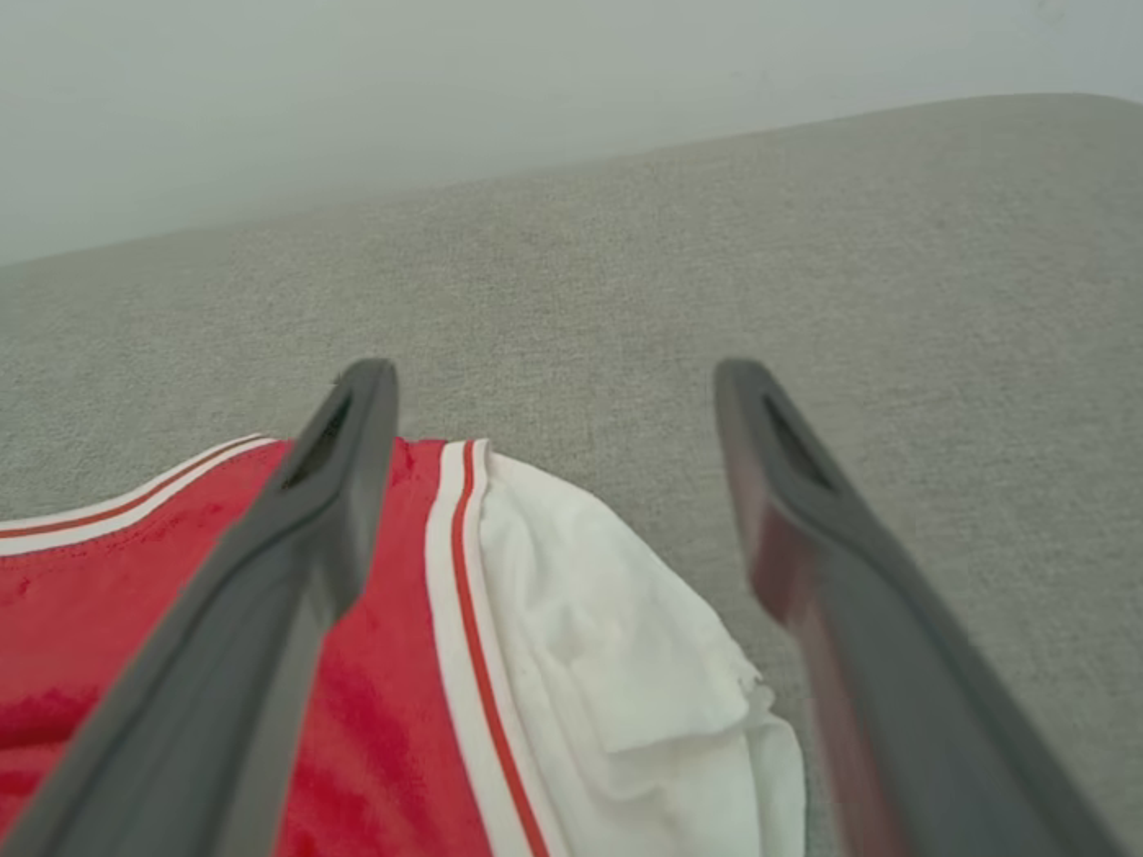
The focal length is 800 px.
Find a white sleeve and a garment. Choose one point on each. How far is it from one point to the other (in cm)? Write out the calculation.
White sleeve: pixel (669, 759), depth ~ 19.7 cm
Garment: pixel (545, 784), depth ~ 19.8 cm
Gap across the image ~ 3.2 cm
Depth gap = 19.8 - 19.7 = 0.1 cm
Distance = sqrt(gap across the image**2 + depth gap**2) = sqrt(3.2**2 + 0.1**2) = 3.2 cm
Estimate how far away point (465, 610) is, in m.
0.222
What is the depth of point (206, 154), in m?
0.650
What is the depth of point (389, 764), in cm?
19.7
